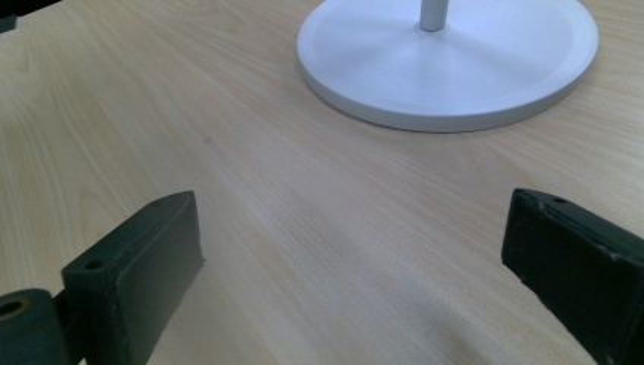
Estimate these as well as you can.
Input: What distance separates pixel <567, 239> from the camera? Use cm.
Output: Pixel <567, 239> sits 7.3 cm from the camera.
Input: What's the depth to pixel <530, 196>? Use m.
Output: In this image, the depth of pixel <530, 196> is roughly 0.085 m.
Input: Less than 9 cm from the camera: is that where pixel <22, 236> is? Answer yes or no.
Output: No
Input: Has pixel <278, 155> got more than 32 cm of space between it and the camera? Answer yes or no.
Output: No
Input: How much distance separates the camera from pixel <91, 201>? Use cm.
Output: The camera sees pixel <91, 201> at a depth of 20.2 cm.
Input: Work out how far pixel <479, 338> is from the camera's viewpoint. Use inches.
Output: Pixel <479, 338> lies at roughly 5.0 in from the camera.
